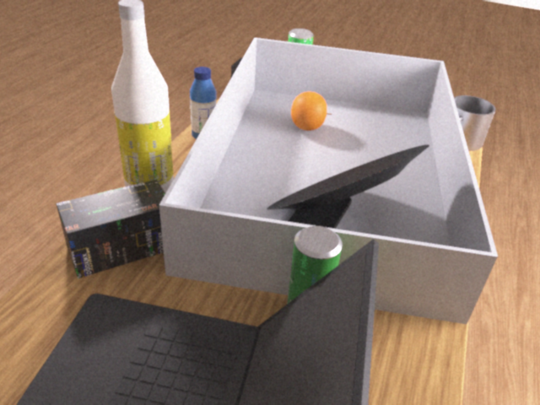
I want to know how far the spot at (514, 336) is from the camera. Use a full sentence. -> From the lens, the spot at (514, 336) is about 61.6 in away.
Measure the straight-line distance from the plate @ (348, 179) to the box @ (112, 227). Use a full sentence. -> The distance of the plate @ (348, 179) from the box @ (112, 227) is about 15.0 in.
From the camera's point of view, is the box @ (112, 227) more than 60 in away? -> no
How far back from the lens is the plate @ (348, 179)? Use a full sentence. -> In camera coordinates, the plate @ (348, 179) has a depth of 32.8 in.
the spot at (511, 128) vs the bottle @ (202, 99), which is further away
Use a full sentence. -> Measured from the camera, the farther of the spot at (511, 128) and the bottle @ (202, 99) is the spot at (511, 128).
